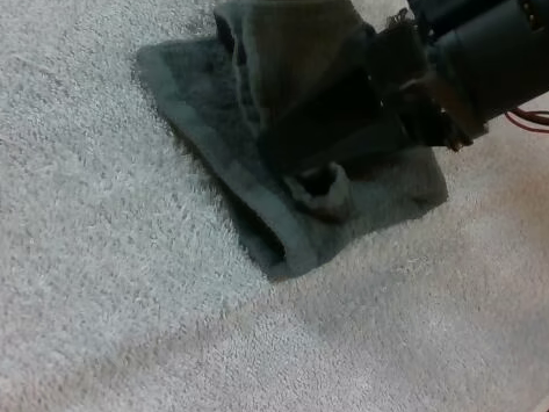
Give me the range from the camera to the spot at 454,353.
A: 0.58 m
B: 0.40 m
B
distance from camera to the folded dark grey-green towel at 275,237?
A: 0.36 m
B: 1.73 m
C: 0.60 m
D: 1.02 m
A
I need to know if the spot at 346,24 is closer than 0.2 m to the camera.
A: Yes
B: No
B
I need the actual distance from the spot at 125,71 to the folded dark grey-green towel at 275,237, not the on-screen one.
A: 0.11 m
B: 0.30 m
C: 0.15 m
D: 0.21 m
A
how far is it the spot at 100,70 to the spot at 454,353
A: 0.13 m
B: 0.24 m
B
